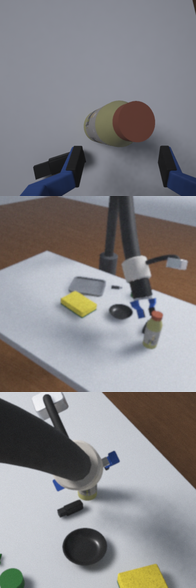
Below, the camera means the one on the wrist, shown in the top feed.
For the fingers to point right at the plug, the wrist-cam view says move down.
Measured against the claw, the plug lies left.
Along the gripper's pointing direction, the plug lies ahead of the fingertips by 2.1 cm.
